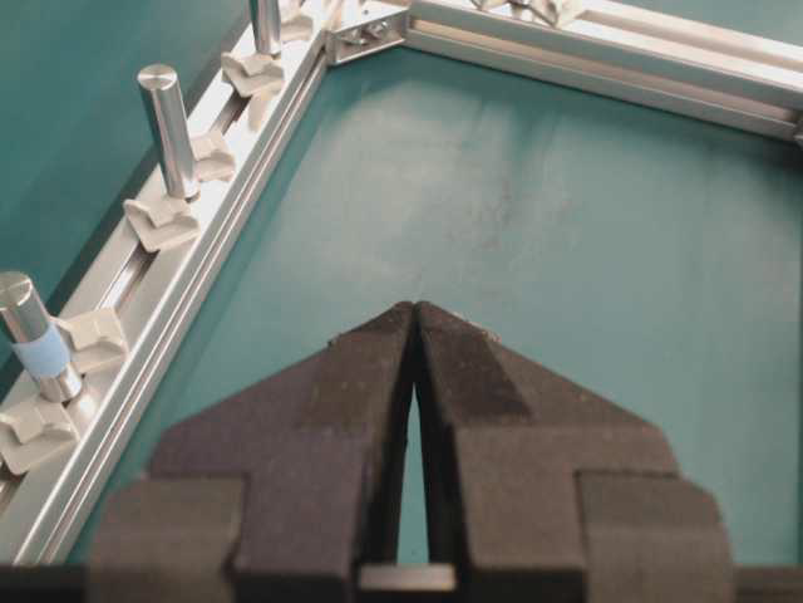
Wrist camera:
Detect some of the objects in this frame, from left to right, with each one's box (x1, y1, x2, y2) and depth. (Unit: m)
metal cylindrical peg: [0, 271, 83, 402]; 0.210 m
metal corner bracket: [0, 0, 803, 564]; 0.341 m
beige plastic bracket: [0, 396, 79, 475]; 0.223 m
beige plastic bracket: [54, 308, 128, 374]; 0.239 m
beige plastic bracket: [123, 193, 199, 253]; 0.265 m
metal cylindrical peg: [137, 64, 198, 198]; 0.237 m
beige plastic bracket: [191, 129, 236, 182]; 0.283 m
metal cylindrical peg: [250, 0, 281, 57]; 0.305 m

